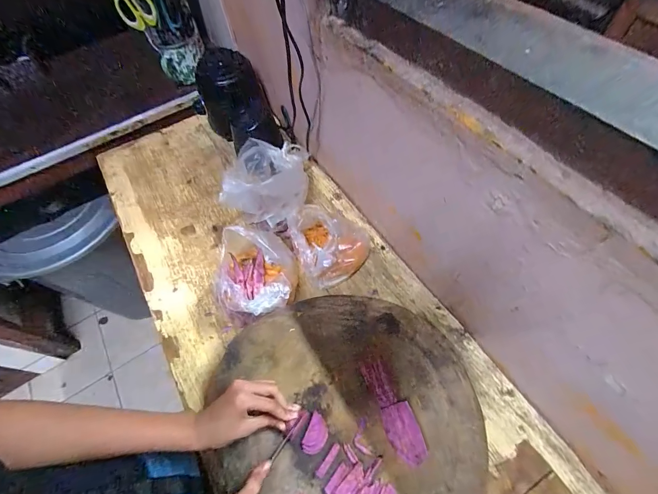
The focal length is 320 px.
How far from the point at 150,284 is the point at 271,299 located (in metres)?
0.288

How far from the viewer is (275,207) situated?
596 millimetres

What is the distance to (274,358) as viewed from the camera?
468 millimetres

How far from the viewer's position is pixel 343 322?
19.16 inches

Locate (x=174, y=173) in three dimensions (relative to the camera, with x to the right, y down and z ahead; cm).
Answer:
(-35.8, -17.1, 73.3)

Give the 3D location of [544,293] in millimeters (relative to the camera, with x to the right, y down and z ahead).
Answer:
(225, 49, 330)

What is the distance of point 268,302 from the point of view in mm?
473

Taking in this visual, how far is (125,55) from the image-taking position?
0.784m

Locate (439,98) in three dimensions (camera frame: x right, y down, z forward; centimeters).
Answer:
(11.1, -14.9, 31.8)

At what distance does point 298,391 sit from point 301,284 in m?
0.189

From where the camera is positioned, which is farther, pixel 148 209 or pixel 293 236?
pixel 148 209

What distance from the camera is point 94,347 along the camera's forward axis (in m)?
1.254

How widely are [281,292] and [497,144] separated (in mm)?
336

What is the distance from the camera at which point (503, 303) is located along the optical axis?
40.0cm

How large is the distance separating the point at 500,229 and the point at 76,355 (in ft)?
5.024

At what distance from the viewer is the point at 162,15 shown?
2.285 ft

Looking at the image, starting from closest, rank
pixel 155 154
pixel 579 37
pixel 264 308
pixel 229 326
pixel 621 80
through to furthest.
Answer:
pixel 621 80 → pixel 579 37 → pixel 264 308 → pixel 229 326 → pixel 155 154

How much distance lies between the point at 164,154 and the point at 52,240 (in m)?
0.458

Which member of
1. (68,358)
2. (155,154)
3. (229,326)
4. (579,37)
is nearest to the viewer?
(579,37)

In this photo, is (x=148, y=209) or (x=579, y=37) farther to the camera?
(x=148, y=209)

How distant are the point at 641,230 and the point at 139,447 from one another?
511 millimetres

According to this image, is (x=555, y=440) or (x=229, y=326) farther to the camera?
(x=229, y=326)

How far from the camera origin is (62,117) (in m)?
0.873
